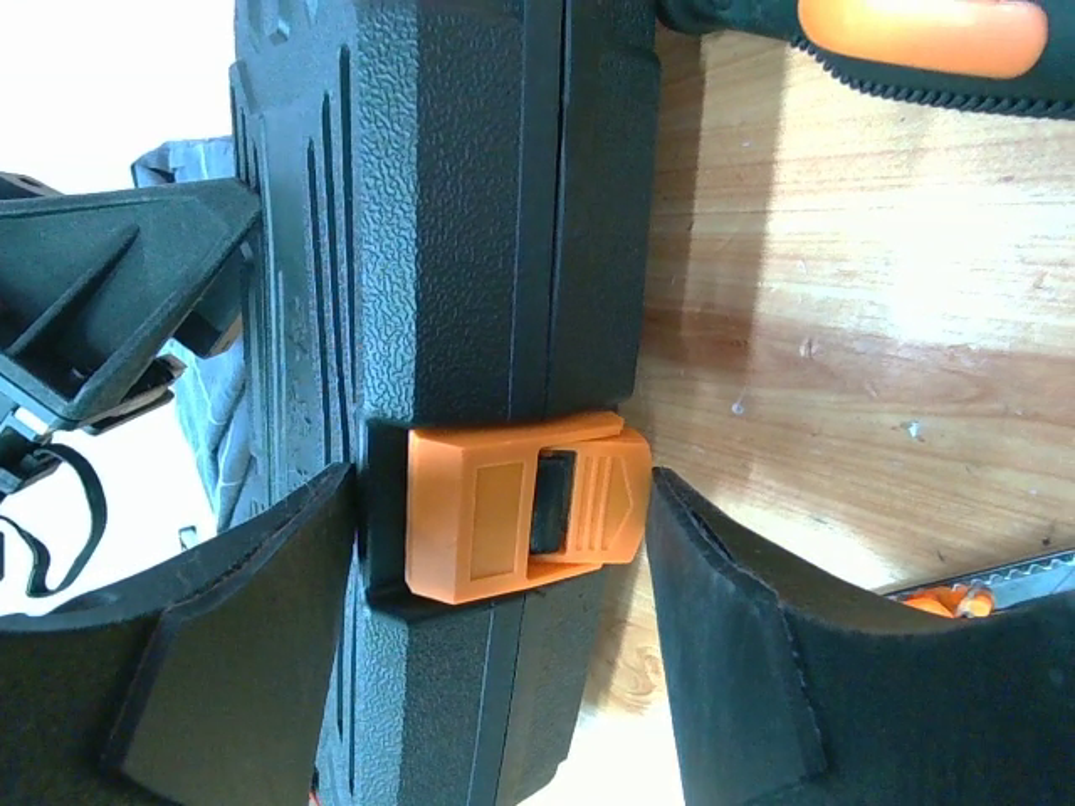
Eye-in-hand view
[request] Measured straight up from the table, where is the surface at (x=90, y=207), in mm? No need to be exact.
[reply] 107
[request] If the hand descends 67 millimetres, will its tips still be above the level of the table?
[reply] no
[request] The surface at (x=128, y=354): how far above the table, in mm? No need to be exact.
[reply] 105
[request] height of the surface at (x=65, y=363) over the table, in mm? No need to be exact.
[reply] 118
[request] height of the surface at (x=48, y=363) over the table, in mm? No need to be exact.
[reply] 122
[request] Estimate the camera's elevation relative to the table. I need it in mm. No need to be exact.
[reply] 139
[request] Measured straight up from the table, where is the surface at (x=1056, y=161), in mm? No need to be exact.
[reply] 0
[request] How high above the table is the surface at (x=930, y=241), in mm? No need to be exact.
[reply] 0
